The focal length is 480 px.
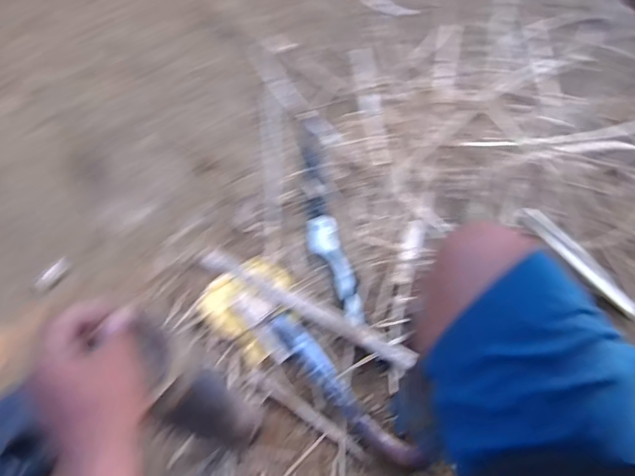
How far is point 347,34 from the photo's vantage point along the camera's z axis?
4.417 ft

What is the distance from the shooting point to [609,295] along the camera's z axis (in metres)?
0.89

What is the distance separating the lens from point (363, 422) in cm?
83.3

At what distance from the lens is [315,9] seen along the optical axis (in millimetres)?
1437

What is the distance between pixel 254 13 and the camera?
4.719 feet

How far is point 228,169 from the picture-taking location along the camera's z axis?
1147 mm

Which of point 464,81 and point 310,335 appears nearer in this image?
point 310,335

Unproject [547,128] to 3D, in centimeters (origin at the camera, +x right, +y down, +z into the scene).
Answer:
(51.2, -24.3, 102.5)

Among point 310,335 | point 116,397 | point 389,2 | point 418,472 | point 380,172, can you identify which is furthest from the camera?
point 389,2

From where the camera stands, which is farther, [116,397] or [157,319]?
[157,319]

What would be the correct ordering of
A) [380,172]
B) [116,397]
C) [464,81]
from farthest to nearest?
[464,81]
[380,172]
[116,397]

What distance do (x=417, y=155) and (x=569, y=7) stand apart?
0.80 metres

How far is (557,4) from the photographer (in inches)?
55.89

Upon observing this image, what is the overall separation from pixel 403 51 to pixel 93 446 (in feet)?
3.83

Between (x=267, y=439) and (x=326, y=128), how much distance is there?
698 millimetres

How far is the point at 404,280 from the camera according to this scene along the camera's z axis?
96.3 cm

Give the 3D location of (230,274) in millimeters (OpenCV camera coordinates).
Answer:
(-173, 74, 1009)

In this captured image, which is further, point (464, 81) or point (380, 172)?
point (464, 81)

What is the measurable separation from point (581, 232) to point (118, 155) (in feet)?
3.43

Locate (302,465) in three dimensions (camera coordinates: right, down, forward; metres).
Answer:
(-0.023, 0.386, 0.835)

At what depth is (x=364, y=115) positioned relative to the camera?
1.16 meters

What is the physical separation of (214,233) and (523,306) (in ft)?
2.50

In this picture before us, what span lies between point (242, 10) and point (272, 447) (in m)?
1.19
